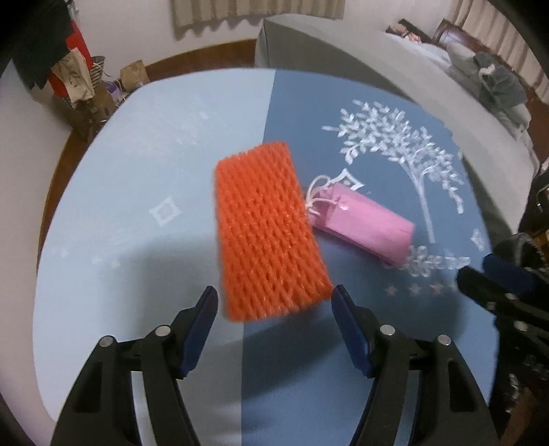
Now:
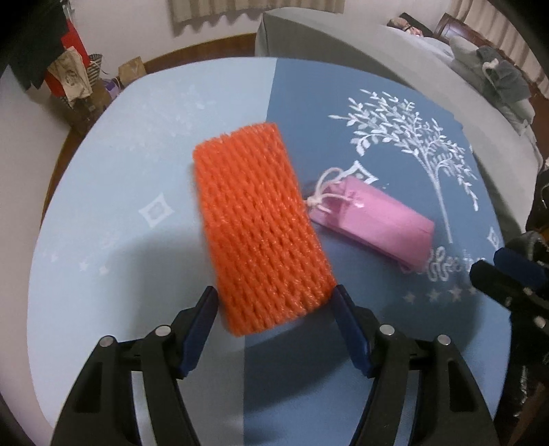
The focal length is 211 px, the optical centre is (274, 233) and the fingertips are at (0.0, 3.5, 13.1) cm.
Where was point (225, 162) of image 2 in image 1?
[240, 176]
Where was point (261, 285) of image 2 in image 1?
[260, 281]
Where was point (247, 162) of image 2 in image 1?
[258, 176]
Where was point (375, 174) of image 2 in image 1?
[361, 181]
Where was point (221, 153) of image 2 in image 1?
[238, 168]
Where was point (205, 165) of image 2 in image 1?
[224, 178]
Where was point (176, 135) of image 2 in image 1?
[182, 143]
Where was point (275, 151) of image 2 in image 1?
[283, 166]
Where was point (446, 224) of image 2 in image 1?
[429, 225]
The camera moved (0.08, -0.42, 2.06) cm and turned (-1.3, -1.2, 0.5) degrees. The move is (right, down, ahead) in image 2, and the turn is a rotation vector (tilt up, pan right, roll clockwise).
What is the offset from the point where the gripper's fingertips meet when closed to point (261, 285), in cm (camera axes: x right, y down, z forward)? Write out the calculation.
Same point in image 1: (260, 281)
Lens distortion: small
Corrected for the turn = (260, 281) rotated by (1.3, 1.2, -0.5) degrees = (265, 276)
Parallax in y = 276 - 285 = -9 px, too small to triangulate
Depth ≈ 11.3 cm
Right of the camera = (x - centre x) · depth / focal length = (261 - 274) · 11.3 / 211 = -0.7 cm
Down from the camera = (y - centre y) · depth / focal length = (285 - 233) · 11.3 / 211 = 2.8 cm
From the fingertips = (right, down, depth) - fingertips = (-0.7, 2.8, 11.3) - (0.0, 3.5, 13.1) = (-0.7, -0.7, -1.8) cm
Between the fingers? maybe
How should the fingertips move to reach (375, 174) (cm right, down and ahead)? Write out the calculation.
Same point in image 1: (361, 181)
Lens distortion: too large to triangulate
Depth ≈ 15.9 cm
Right of the camera ≈ 8.6 cm
Down from the camera ≈ -5.0 cm
From the fingertips = (right, down, depth) - fingertips = (8.6, -5.0, 15.9) - (0.0, 3.5, 13.1) = (8.6, -8.5, 2.8) cm
Between the fingers? no
